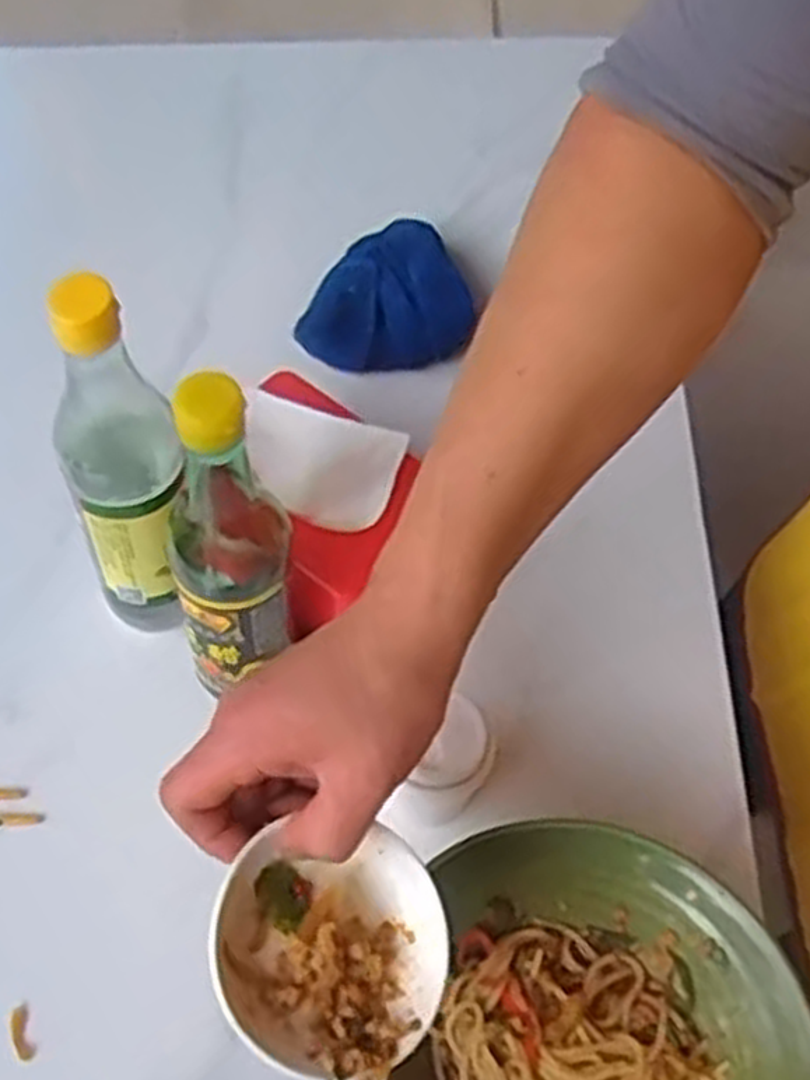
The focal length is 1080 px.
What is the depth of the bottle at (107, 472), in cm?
56.5
